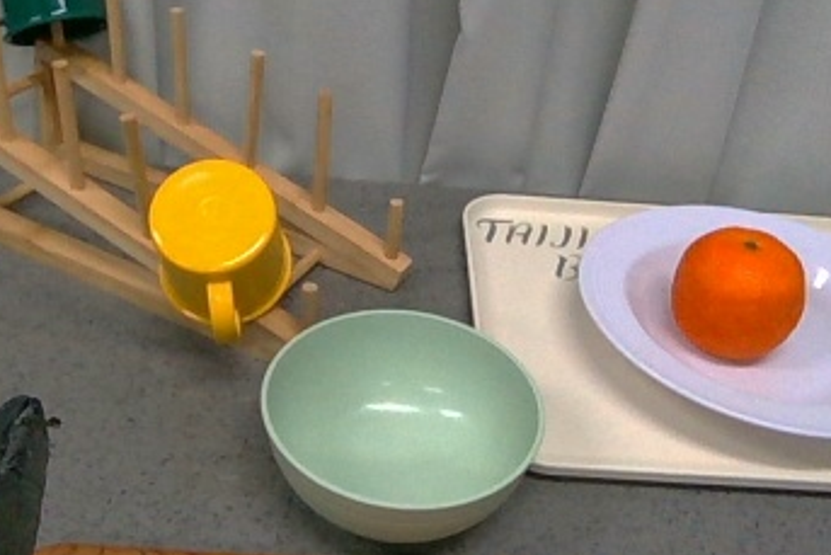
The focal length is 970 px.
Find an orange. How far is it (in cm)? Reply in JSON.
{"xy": [742, 289], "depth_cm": 54.9}
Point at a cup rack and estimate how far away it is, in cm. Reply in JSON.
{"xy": [78, 180], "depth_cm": 59.7}
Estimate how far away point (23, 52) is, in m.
0.708
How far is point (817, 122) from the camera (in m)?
0.716
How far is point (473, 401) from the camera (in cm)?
51.4
